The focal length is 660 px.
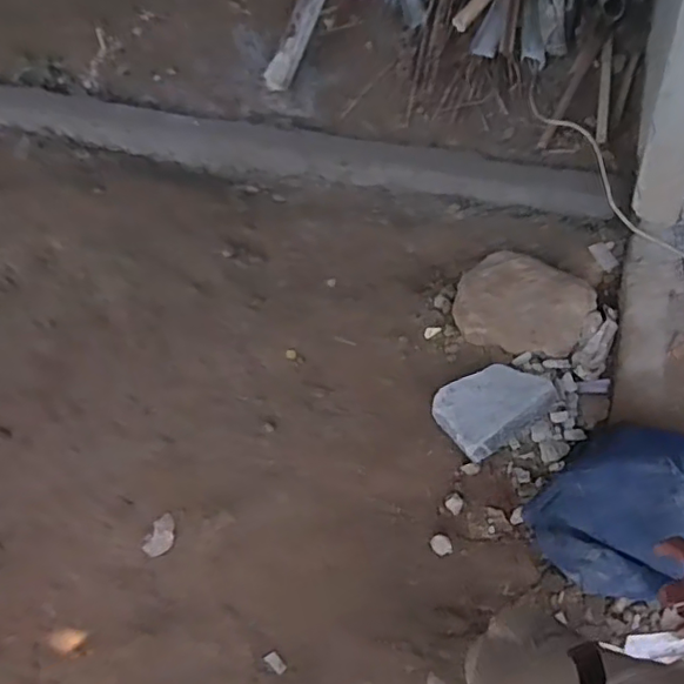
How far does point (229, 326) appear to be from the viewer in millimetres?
1875

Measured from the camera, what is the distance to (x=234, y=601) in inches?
59.79

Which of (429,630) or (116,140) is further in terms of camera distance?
(116,140)

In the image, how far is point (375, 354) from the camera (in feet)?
5.772

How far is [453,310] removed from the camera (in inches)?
67.43

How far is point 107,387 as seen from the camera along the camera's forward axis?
1.862 m

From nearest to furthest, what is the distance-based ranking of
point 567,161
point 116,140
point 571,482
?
1. point 571,482
2. point 567,161
3. point 116,140

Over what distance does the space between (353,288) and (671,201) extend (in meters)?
0.898

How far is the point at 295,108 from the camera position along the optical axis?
7.393 feet

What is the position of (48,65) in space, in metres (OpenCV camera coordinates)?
(-0.956, -0.965, 2.592)

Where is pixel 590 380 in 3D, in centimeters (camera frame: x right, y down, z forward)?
(61.9, 9.4, 153.4)

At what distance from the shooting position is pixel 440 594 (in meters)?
1.443

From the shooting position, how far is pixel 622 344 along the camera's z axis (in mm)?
1522

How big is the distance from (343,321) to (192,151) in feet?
2.905

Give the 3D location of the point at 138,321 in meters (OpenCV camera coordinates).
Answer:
(-0.493, -0.058, 1.912)

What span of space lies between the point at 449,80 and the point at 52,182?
1.252m

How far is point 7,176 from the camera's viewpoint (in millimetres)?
2293

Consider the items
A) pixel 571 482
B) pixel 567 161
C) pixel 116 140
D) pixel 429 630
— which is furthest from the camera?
pixel 116 140

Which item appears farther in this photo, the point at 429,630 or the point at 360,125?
the point at 360,125

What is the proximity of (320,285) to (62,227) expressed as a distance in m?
0.794

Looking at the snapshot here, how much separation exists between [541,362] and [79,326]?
1214 mm

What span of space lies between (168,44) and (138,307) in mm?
1133

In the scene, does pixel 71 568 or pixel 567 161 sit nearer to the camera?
pixel 71 568
